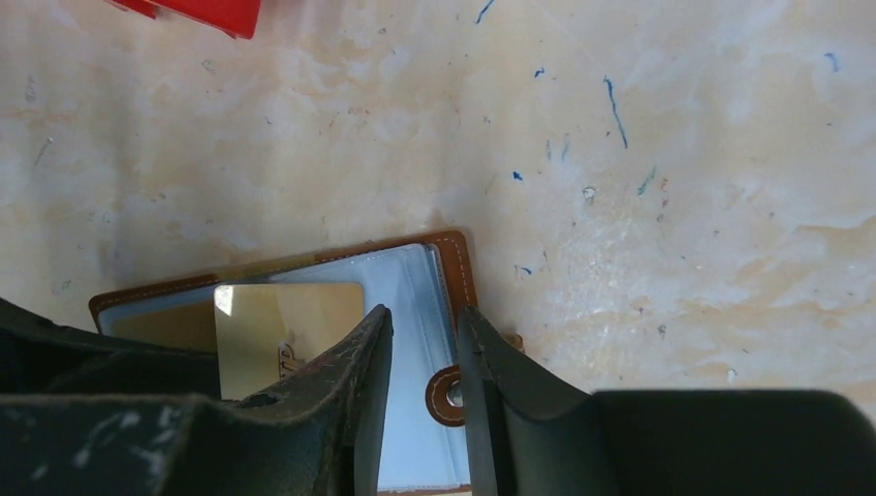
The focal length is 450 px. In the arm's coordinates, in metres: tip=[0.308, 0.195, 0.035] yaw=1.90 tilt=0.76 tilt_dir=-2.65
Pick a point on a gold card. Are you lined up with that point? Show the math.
Gold card: pixel (281, 320)
Going straight down, the gripper lands at: (435, 299)
Offset right in the image: about -0.056 m
Offset up in the image: about -0.008 m
Image right, in the arm's axes = (cos(yaw), sin(yaw)) = (cos(1.90), sin(1.90)) = (-0.323, 0.946)
Image up, in the arm's axes = (-sin(yaw), cos(yaw)) = (-0.946, -0.323)
Move = offset right * image right + offset up * image up = -0.056 * (-0.323, 0.946) + (-0.008) * (-0.946, -0.323) = (0.026, -0.050) m
New position = tip + move = (0.308, 0.195) + (0.026, -0.050) = (0.334, 0.145) m
Length of the move = sqrt(0.026^2 + (-0.050)^2) = 0.056 m
Lined up (within 0.02 m)? 0.056 >= 0.02, so no
